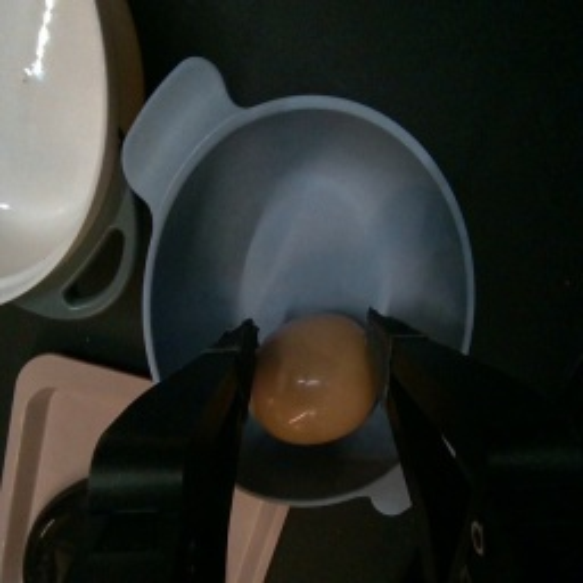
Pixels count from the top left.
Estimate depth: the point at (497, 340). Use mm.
About 196 mm.
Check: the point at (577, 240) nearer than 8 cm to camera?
Nope.
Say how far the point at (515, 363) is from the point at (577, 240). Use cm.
About 5.7 cm.
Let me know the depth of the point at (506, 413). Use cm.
About 7.5 cm.
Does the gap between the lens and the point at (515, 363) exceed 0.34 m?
Nope.
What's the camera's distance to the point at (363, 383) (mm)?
About 135 mm.
